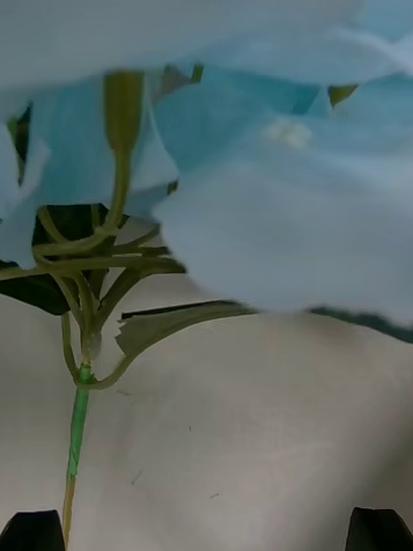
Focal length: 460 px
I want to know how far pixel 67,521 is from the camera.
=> 17.0 centimeters
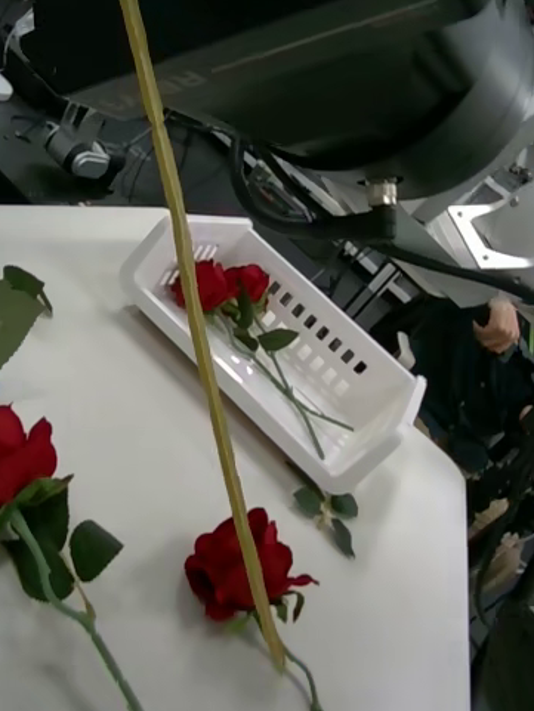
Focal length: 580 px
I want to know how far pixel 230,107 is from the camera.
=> 14.3 centimeters
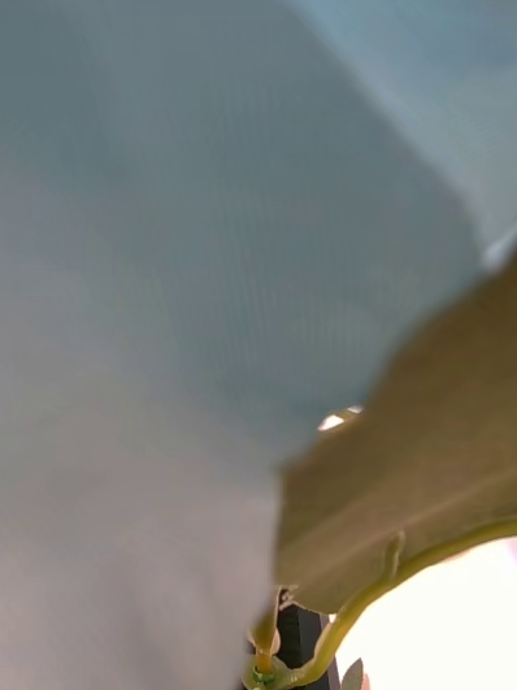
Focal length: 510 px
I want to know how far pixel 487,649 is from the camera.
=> 40.1 centimeters
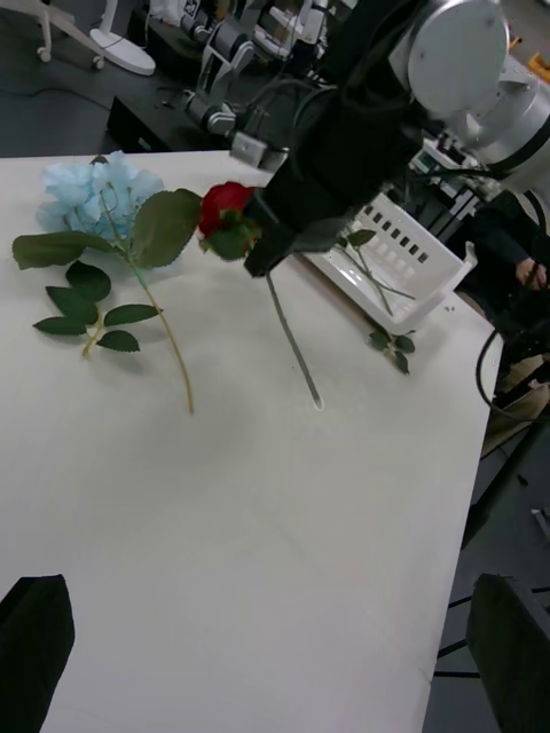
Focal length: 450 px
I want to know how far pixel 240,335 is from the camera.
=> 56.4 centimeters
